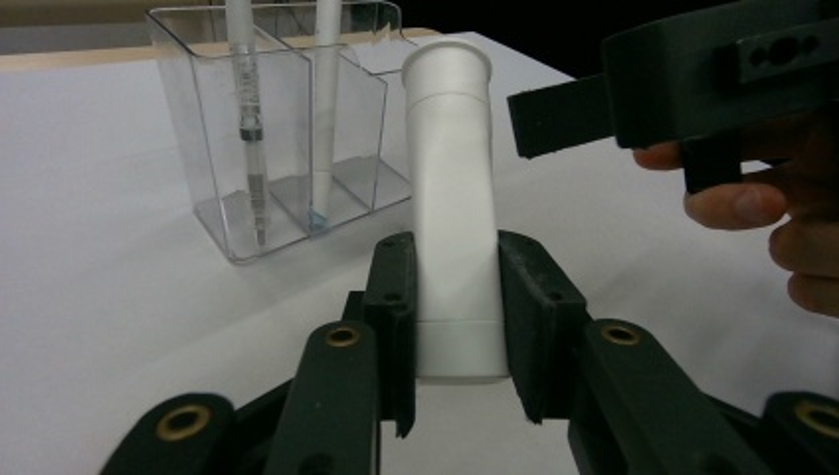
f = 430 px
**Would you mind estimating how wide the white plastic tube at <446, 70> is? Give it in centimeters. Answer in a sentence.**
The white plastic tube at <446, 70> is roughly 1.7 centimeters across.

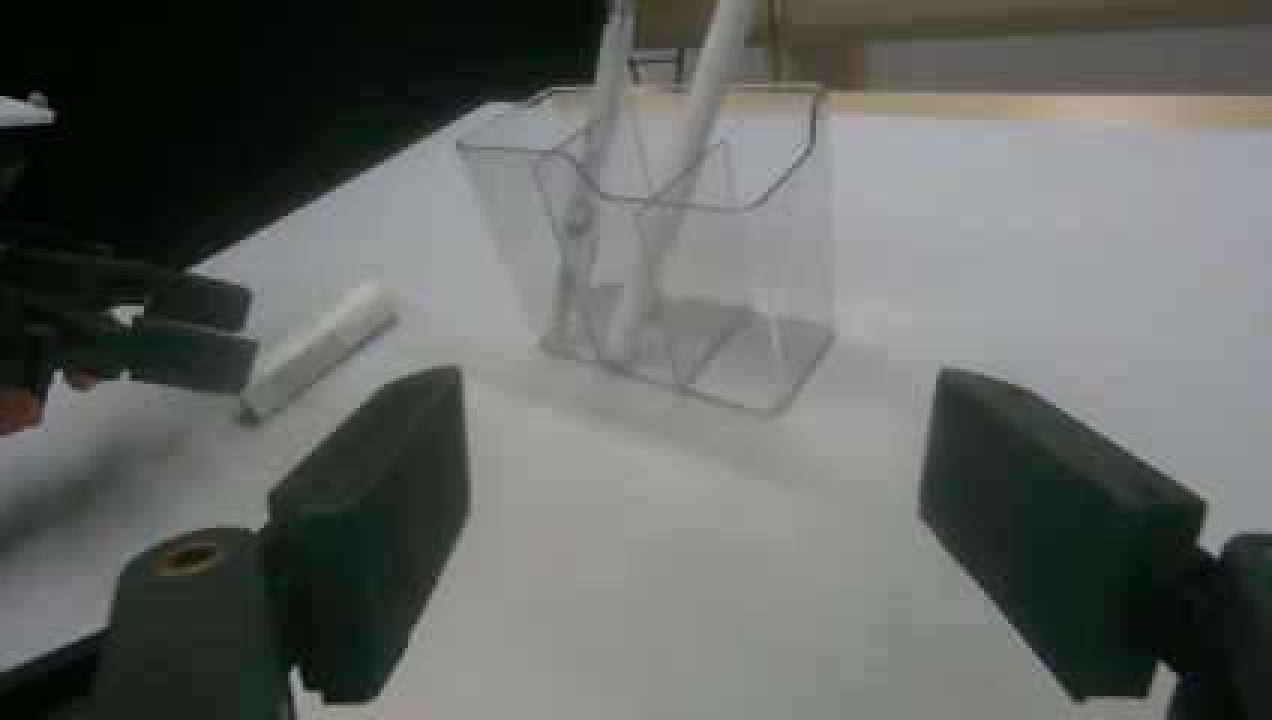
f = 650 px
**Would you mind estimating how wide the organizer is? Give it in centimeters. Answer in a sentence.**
The organizer is roughly 13.2 centimeters across.

